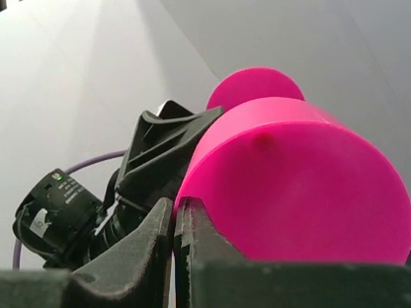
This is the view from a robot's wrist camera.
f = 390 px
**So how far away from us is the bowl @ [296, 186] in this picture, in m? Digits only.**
0.158

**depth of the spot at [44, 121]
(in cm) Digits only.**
85.5

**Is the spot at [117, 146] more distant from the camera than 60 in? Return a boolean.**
False

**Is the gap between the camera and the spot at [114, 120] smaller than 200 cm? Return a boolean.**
True

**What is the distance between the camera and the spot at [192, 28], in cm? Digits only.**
101.4

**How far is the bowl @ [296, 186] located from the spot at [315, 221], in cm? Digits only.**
1.7

